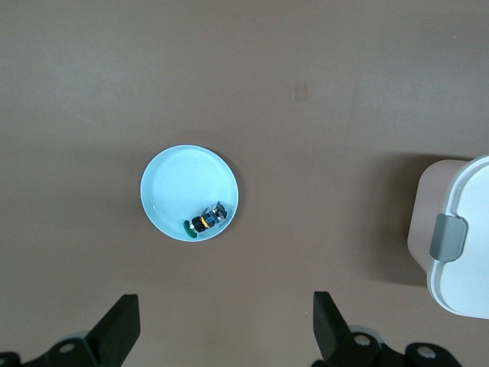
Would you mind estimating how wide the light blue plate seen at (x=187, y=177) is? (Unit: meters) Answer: 0.18 m.
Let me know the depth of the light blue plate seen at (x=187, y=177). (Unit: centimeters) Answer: 56 cm.
